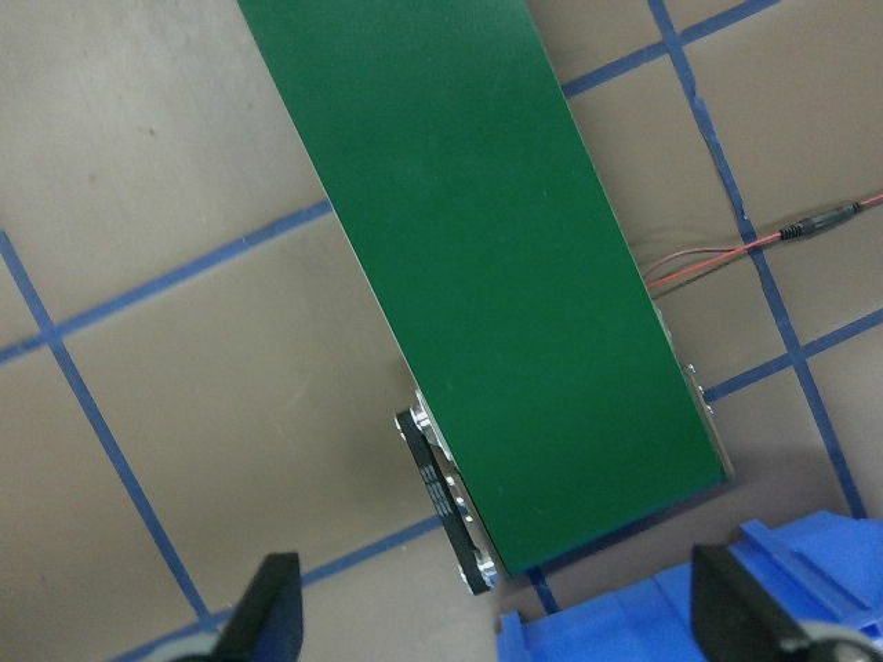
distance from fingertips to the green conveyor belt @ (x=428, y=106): 281 mm.
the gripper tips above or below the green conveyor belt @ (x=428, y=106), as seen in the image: Below.
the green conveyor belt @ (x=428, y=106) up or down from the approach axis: Up.
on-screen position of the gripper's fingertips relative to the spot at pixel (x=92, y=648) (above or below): Above.
